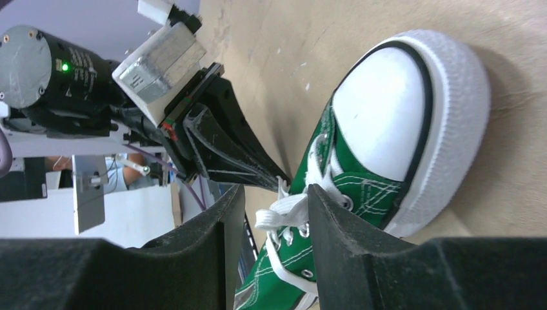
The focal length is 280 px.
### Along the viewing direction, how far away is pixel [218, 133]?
227 millimeters

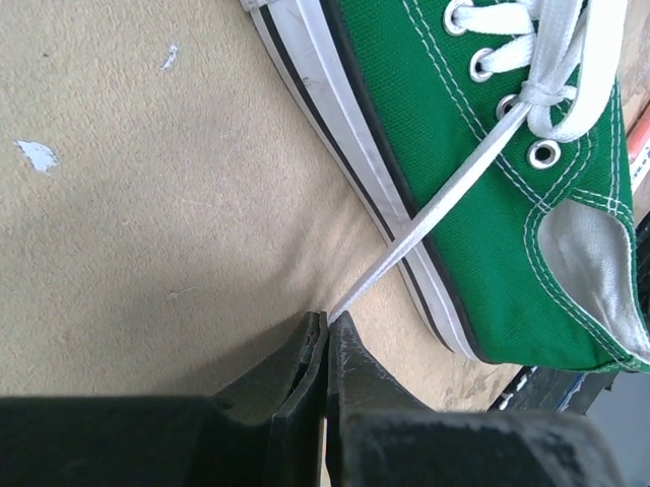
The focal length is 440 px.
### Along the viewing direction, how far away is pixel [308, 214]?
142 millimeters

